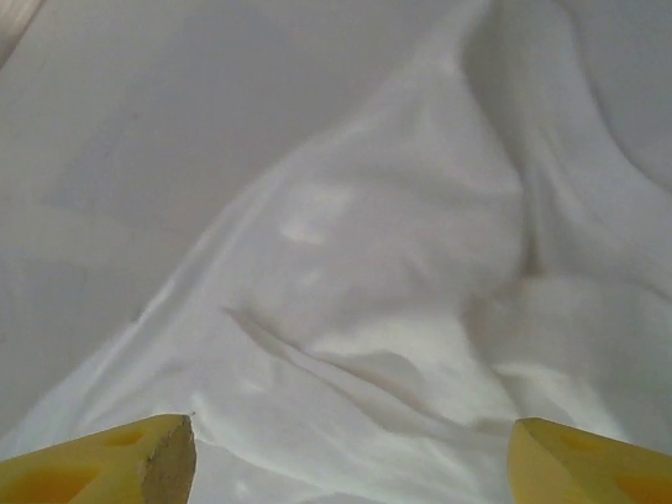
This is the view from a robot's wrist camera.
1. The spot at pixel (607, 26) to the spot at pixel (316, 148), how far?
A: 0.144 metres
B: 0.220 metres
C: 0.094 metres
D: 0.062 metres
A
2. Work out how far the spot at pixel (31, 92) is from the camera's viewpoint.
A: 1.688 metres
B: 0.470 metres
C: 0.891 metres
B
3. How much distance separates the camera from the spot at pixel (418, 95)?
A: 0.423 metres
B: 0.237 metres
B
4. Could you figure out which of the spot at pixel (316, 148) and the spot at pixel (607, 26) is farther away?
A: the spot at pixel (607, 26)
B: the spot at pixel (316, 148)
B
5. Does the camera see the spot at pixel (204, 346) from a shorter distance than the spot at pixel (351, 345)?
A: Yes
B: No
B
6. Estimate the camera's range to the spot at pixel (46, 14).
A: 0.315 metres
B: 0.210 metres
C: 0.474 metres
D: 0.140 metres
C
